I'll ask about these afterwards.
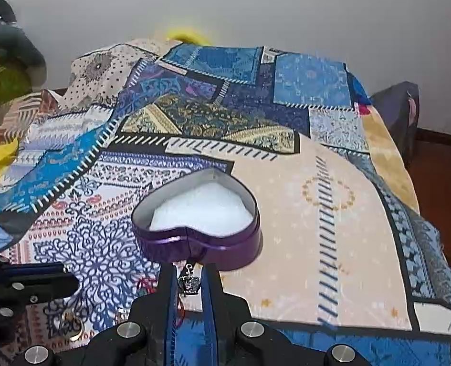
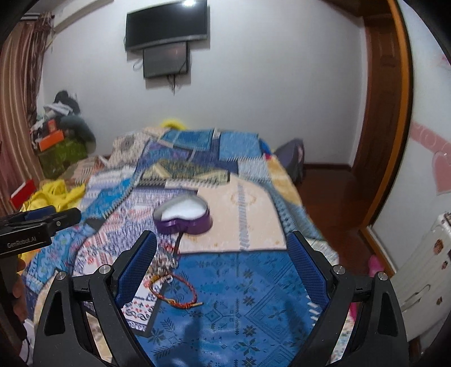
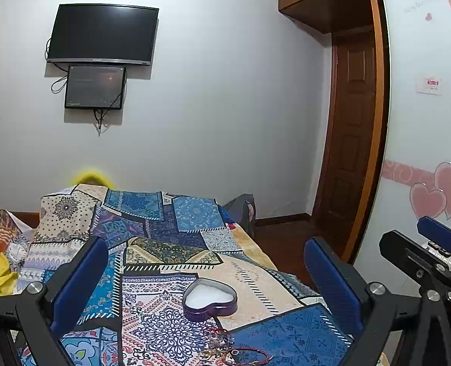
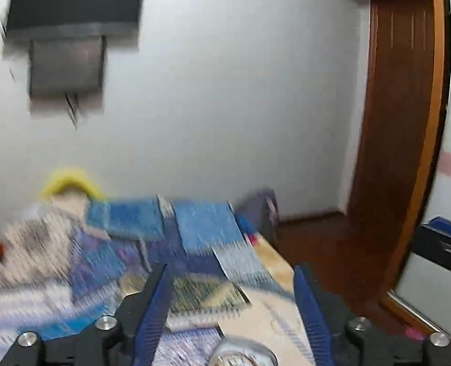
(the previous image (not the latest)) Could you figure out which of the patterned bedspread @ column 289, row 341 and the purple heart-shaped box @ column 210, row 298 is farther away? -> The purple heart-shaped box.
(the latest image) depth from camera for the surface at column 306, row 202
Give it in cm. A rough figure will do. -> 213 cm.
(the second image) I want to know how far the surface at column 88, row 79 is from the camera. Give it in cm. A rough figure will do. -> 111 cm.
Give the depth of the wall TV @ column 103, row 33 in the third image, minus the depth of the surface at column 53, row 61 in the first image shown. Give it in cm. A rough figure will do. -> -34 cm.
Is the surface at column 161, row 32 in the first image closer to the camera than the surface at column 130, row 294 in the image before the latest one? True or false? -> False.
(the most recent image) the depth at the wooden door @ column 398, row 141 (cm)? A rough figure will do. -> 169 cm.
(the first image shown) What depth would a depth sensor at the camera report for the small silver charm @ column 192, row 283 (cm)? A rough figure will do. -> 20 cm.
